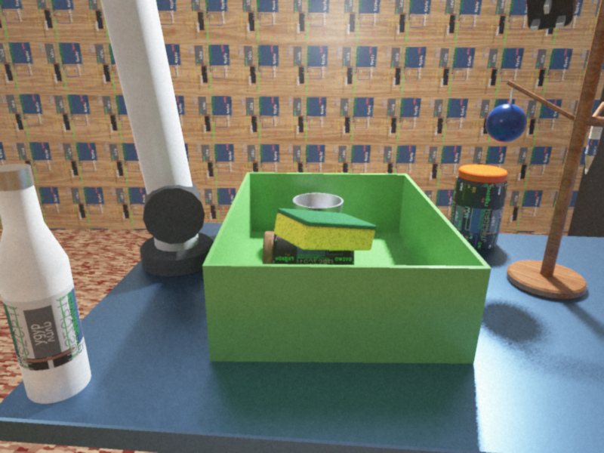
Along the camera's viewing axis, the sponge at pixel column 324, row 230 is 53.7 cm out.
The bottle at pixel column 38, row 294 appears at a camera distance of 40.0 cm.
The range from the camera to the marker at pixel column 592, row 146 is 67.7 cm.
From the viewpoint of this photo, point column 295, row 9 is 263.9 cm away.
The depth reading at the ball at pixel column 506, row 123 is 64.3 cm.
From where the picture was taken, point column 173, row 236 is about 67.5 cm away.
